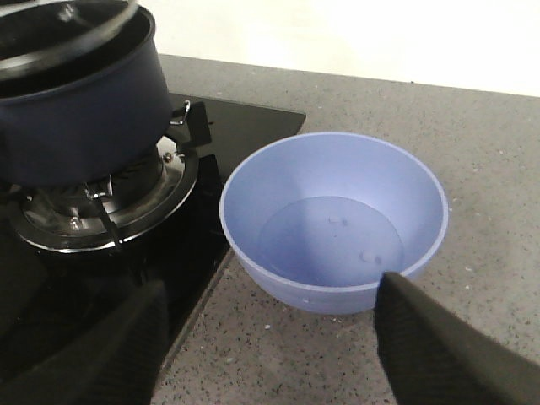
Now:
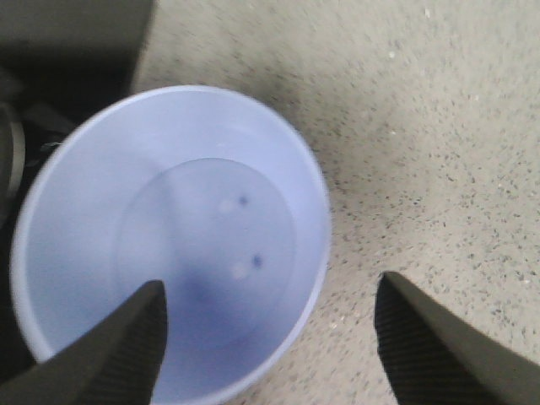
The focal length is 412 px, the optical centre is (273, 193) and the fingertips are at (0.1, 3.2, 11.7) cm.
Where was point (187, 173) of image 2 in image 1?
[320, 202]
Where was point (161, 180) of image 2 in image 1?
[300, 203]
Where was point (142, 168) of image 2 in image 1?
[291, 190]
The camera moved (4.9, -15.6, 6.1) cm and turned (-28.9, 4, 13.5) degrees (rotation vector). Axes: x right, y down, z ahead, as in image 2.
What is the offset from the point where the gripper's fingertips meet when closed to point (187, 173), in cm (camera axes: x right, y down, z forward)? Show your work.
Same point in image 1: (320, 202)
Lens distortion: small
Corrected for the turn = (320, 202) rotated by (28.9, -4, -13.5) degrees = (269, -30)
Parallax in y = -30 - 173 = -203 px
Pixels from centre = -30 - 193 = -223 px
Depth = (focal length · move down - pixels from centre · move ahead) / parallax = (412 · (-15.6) - (-223) · 6.1) / (-203) = (-6427.2 - (-1360.3)) / (-203) = -5066.9 / (-203) = 25.0 cm
Right of the camera = (x - centre x) · depth / focal length = (187 - 273) · 25.0 / 412 = -5.2 cm
Down from the camera = (y - centre y) · depth / focal length = (173 - 193) · 25.0 / 412 = -1.2 cm
From the fingertips = (right, down, depth) - fingertips = (-5.2, -1.2, 25.0) - (0.1, 3.2, 11.7) = (-5.3, -4.4, 13.3) cm
Between the fingers? no
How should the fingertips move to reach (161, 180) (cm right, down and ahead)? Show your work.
Same point in image 1: (300, 203)
Lens distortion: small
Corrected for the turn = (300, 203) rotated by (28.9, -4, -13.5) degrees = (247, -23)
Parallax in y = -23 - 180 = -203 px
Pixels from centre = -23 - 193 = -216 px
Depth = (focal length · move down - pixels from centre · move ahead) / parallax = (412 · (-15.6) - (-216) · 6.1) / (-203) = (-6427.2 - (-1317.6)) / (-203) = -5109.6 / (-203) = 25.2 cm
Right of the camera = (x - centre x) · depth / focal length = (161 - 273) · 25.2 / 412 = -6.9 cm
Down from the camera = (y - centre y) · depth / focal length = (180 - 193) · 25.2 / 412 = -0.8 cm
From the fingertips = (right, down, depth) - fingertips = (-6.9, -0.8, 25.2) - (0.1, 3.2, 11.7) = (-7.0, -4.0, 13.5) cm
Between the fingers? no
